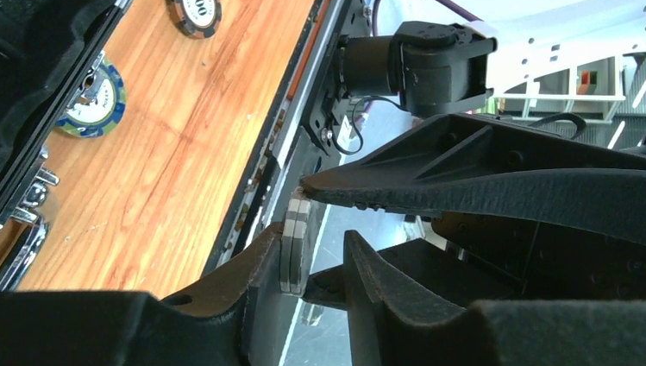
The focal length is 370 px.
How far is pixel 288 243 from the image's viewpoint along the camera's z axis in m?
0.121

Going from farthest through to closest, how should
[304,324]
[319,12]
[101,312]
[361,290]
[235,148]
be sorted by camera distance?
1. [304,324]
2. [319,12]
3. [235,148]
4. [361,290]
5. [101,312]

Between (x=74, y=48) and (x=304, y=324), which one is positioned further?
(x=304, y=324)

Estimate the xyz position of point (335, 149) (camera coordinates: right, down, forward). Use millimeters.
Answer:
(14, -38, 426)

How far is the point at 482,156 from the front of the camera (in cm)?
14.8

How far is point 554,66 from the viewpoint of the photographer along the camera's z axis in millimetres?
359

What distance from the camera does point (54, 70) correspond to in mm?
121

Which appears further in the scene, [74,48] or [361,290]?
[74,48]

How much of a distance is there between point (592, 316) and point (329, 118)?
37.8 cm

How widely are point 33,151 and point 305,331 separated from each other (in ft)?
1.149

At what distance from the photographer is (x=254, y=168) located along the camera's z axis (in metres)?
0.309

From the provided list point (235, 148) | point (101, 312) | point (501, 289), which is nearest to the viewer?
point (101, 312)

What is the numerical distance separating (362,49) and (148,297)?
38.6 cm

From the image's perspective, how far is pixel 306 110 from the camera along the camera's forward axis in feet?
1.197

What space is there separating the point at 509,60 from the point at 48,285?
0.385m

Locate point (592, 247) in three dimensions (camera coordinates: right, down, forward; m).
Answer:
(0.095, 0.023, 0.131)

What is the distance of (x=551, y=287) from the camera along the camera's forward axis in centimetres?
14.5

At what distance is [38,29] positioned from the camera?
5.31 inches

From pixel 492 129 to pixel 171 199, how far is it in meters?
0.181

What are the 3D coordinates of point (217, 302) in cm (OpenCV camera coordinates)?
(-2.0, 2.2, 6.9)

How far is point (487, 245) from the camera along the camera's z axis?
0.543ft

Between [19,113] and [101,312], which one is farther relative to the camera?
[19,113]

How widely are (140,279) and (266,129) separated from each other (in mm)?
157
